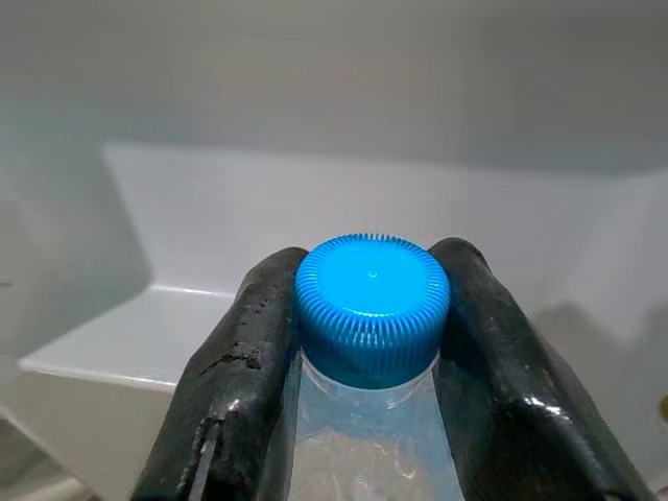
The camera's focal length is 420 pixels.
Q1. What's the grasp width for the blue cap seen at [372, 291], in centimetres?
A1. 2.6 centimetres

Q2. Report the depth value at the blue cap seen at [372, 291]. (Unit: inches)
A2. 3.0 inches

